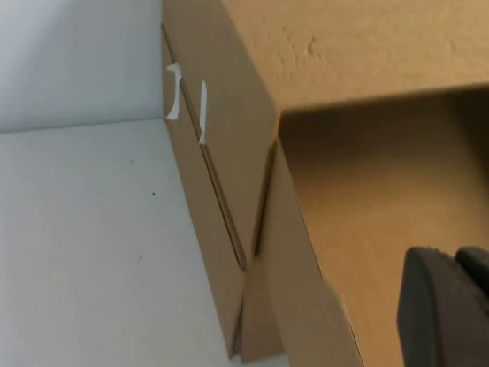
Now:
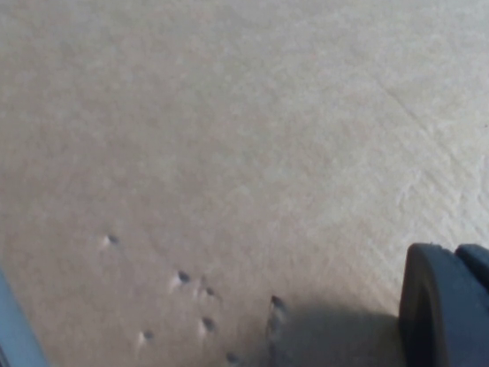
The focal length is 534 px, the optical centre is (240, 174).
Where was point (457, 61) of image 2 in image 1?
[436, 11]
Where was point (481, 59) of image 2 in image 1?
[451, 11]
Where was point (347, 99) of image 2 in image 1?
[374, 16]
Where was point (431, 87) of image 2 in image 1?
[417, 16]
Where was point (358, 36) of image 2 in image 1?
[390, 0]
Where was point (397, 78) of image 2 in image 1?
[402, 13]
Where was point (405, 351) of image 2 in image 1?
on the gripper
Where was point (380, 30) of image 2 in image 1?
out of view
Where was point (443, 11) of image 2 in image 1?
out of view
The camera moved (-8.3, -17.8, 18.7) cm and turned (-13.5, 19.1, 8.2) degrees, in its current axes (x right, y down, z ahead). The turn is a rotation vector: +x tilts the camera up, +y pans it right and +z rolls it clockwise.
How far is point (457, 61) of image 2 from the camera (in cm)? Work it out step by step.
In image 1: (436, 11)
Lens distortion: small
Corrected for the turn = (436, 11) rotated by (13.5, -19.1, -8.2) degrees = (225, -142)
Shift in x = 225 − 457 = -232 px
Pixels from centre = 225 − 240 = -15 px
Depth = (focal length × move right − pixels from centre × move ahead) ÷ shift = (534 × (-8.3) − (-15) × 18.7) ÷ (-232) = (-4432.2 − (-280.5)) ÷ (-232) = -4151.7 ÷ (-232) = 17.9 cm
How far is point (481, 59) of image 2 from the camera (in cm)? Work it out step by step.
In image 1: (451, 11)
Lens distortion: small
Corrected for the turn = (451, 11) rotated by (13.5, -19.1, -8.2) degrees = (240, -142)
Shift in x = 240 − 481 = -241 px
Pixels from centre = 240 − 240 = 0 px
Depth = (focal length × move right − pixels from centre × move ahead) ÷ shift = (534 × (-8.3) − 0 × 18.7) ÷ (-241) = (-4432.2 − 0) ÷ (-241) = -4432.2 ÷ (-241) = 18.4 cm
